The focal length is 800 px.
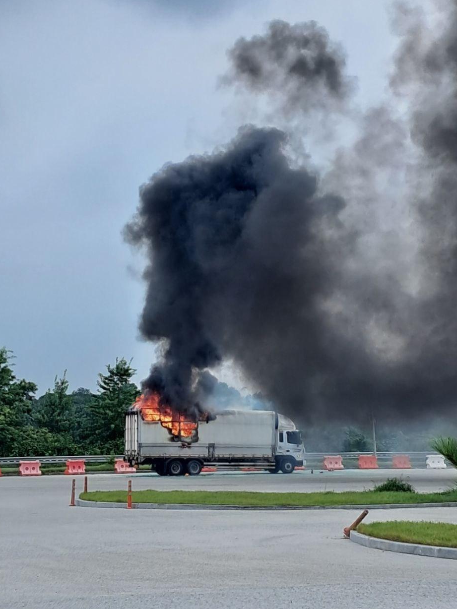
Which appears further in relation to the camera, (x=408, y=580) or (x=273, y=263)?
(x=273, y=263)

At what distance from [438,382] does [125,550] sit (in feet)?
95.7

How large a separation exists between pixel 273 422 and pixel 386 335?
7378mm

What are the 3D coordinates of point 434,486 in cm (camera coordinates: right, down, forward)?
(761, 670, 2951)

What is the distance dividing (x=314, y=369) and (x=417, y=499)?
22014mm

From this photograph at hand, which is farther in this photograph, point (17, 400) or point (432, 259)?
point (17, 400)

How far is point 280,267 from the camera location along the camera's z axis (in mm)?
41540

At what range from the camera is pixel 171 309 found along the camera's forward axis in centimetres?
4246

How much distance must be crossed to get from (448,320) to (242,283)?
34.0ft

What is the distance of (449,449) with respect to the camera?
17218 millimetres

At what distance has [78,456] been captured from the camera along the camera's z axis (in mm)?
49307

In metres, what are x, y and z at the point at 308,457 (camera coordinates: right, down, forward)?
(5.73, 11.01, 57.39)

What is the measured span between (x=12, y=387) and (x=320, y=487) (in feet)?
106

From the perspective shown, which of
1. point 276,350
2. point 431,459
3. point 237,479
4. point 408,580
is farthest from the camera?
point 431,459

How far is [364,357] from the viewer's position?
134ft

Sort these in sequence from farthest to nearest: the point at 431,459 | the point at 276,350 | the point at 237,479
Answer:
1. the point at 431,459
2. the point at 276,350
3. the point at 237,479

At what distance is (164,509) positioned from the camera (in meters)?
19.9

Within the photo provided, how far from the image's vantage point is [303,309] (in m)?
42.9

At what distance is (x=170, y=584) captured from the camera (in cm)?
904

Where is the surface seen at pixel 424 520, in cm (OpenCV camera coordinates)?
(373, 412, 1523)

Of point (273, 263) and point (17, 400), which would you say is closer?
point (273, 263)

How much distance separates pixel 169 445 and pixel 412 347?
13.0 m

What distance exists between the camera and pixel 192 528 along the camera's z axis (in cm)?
1550
